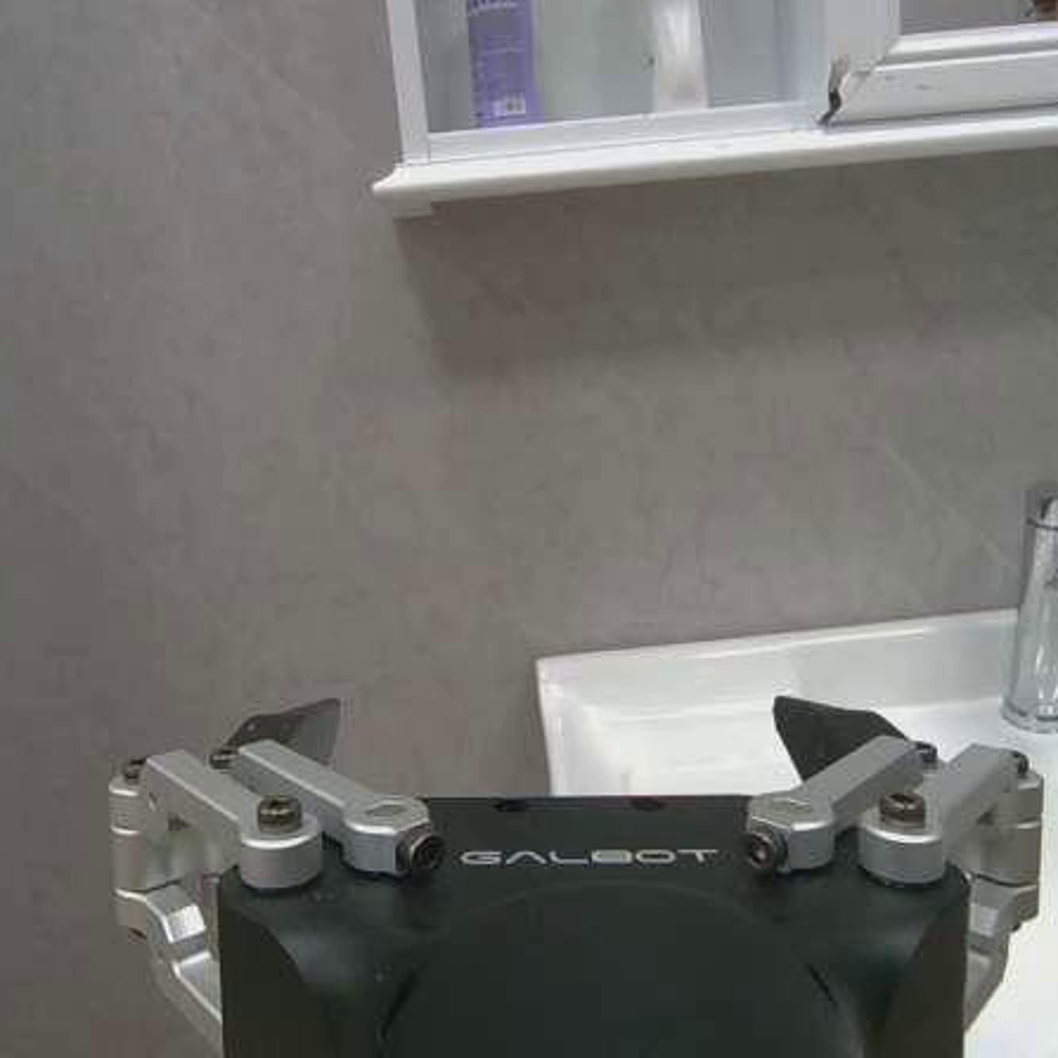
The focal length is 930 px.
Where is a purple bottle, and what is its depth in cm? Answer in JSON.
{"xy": [498, 5], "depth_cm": 61.3}
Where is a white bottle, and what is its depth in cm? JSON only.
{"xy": [673, 5], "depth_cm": 61.4}
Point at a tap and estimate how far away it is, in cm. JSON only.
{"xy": [1056, 585], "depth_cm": 69.2}
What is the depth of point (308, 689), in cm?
79.3
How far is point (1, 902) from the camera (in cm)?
82.9
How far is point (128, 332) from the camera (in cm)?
73.0
